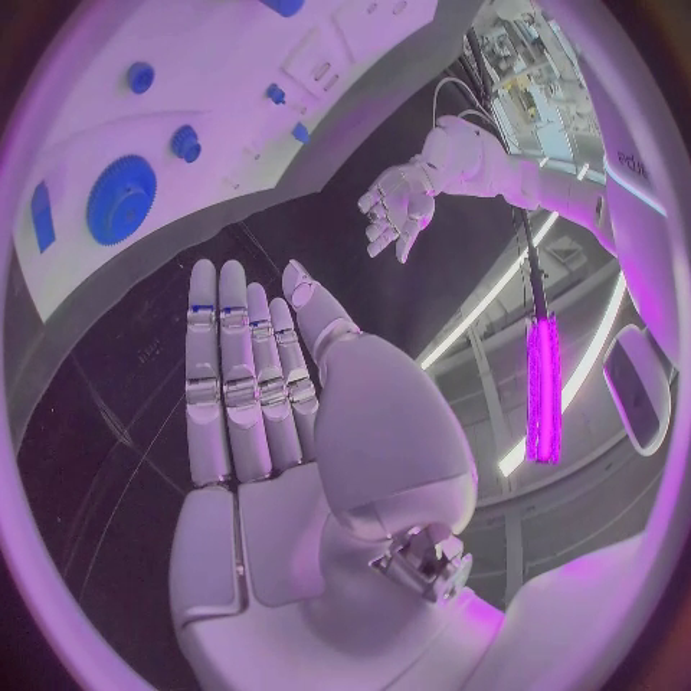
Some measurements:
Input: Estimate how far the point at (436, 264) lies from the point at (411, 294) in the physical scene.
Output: Approximately 23.6 centimeters.
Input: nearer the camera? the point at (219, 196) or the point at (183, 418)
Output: The point at (219, 196).
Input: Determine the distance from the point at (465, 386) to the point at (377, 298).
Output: Approximately 210.1 centimeters.
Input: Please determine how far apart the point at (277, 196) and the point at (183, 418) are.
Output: Approximately 64.8 centimeters.
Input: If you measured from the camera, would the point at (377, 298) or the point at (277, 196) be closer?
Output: The point at (277, 196).
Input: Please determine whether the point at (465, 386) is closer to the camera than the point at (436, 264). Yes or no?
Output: No.
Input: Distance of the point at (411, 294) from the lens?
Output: Approximately 116.8 centimeters.
